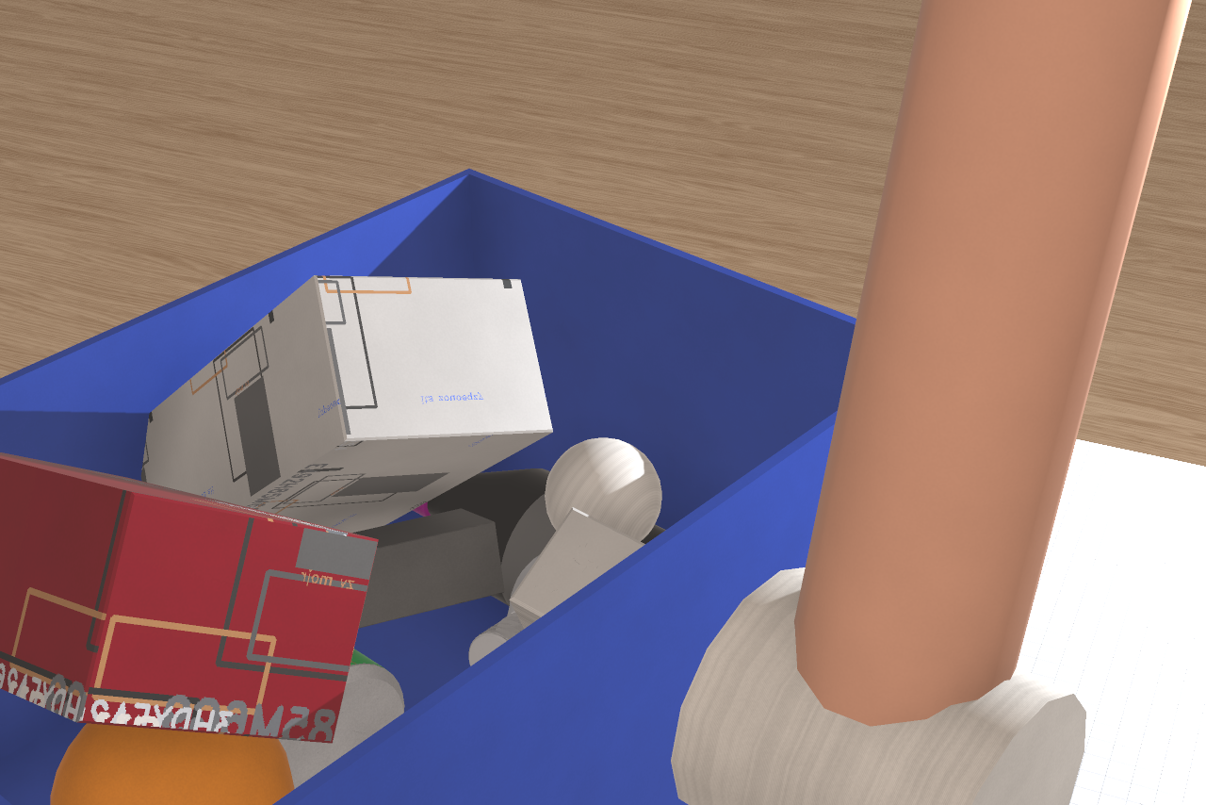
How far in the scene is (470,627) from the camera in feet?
2.66

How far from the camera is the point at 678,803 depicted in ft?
2.16

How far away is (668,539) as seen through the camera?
58.6cm

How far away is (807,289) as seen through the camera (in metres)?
2.40

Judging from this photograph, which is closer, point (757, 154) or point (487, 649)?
point (487, 649)

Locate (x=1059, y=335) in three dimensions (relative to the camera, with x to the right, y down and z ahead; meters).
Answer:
(0.113, -0.017, 0.439)

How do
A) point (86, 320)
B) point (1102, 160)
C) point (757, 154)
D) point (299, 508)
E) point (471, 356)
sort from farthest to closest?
1. point (757, 154)
2. point (86, 320)
3. point (299, 508)
4. point (471, 356)
5. point (1102, 160)

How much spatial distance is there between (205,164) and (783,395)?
7.107 feet

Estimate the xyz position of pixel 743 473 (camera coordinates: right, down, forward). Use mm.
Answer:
(63, 32, 787)

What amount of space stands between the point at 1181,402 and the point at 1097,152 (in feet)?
6.00

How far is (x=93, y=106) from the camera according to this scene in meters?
2.97

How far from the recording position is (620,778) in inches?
24.29

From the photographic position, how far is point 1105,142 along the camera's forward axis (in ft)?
1.38

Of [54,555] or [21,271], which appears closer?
[54,555]

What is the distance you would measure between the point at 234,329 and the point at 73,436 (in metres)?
0.08

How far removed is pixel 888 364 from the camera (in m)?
0.45

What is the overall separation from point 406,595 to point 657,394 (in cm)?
17.3
